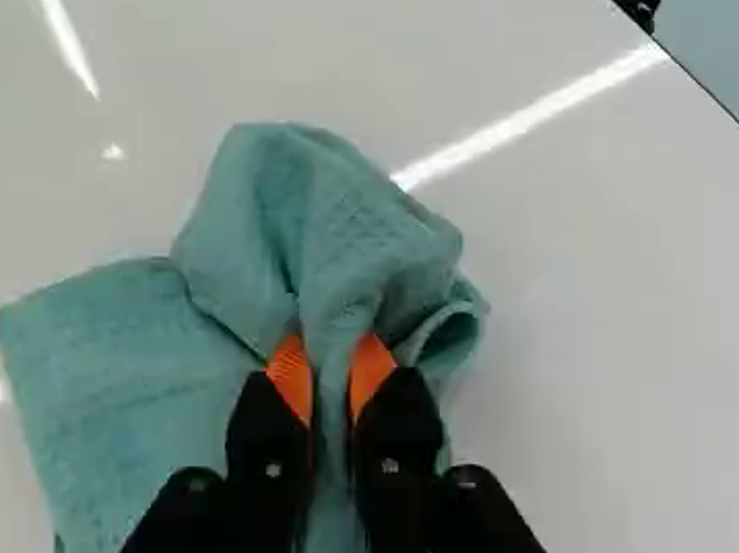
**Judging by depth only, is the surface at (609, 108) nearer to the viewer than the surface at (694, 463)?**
no

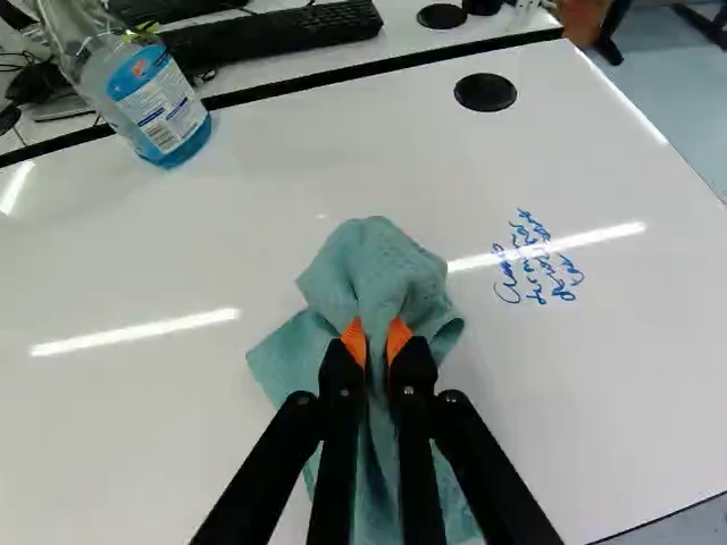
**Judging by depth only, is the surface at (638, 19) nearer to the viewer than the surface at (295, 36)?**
no

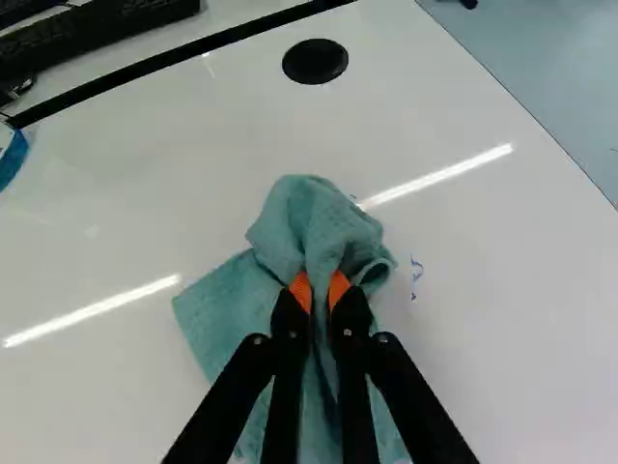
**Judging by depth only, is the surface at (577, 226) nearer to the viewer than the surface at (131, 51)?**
yes

